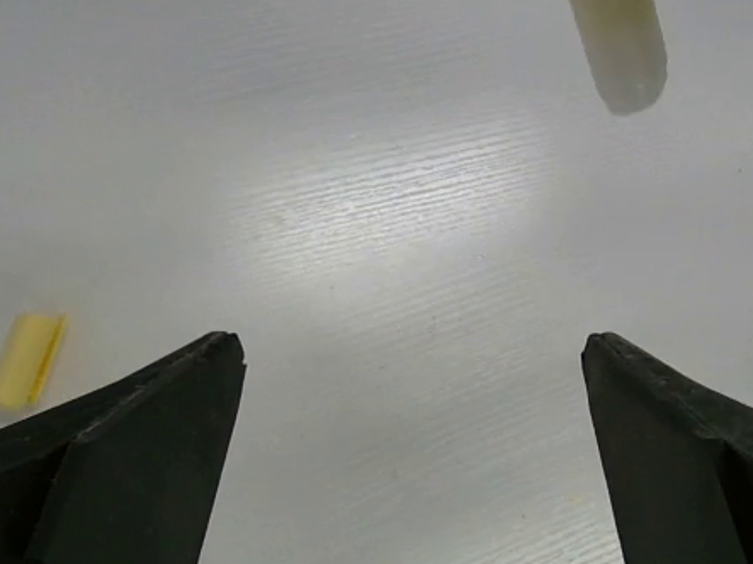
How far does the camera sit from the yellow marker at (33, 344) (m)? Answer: About 0.278 metres.
